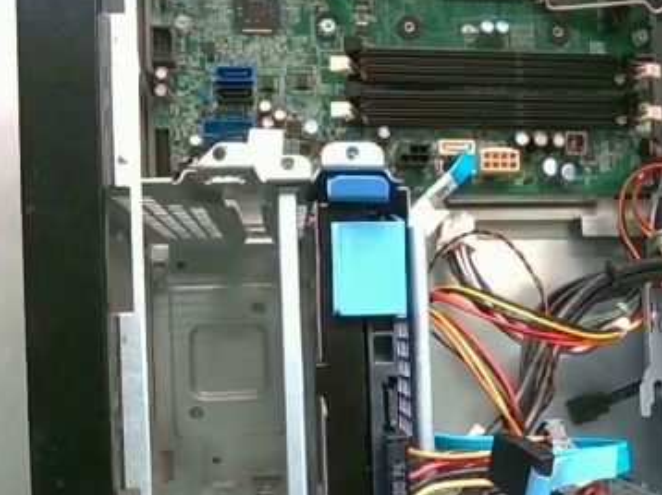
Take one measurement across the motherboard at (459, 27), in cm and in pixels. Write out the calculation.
Physical span ≈ 23.8 cm
Edges: (150, 27), (649, 27)
Apparent span = 649 - 150 = 499 px
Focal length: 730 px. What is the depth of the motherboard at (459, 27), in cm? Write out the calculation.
Distance from the camera = focal length · physical span / apparent span = 730 · 23.8 / 499 = 34.8 cm
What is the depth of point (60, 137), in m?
0.17
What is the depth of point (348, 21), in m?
0.34
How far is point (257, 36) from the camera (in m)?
0.33
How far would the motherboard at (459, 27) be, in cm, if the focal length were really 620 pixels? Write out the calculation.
Distance from the camera = focal length · physical span / apparent span = 620 · 23.8 / 499 = 29.6 cm
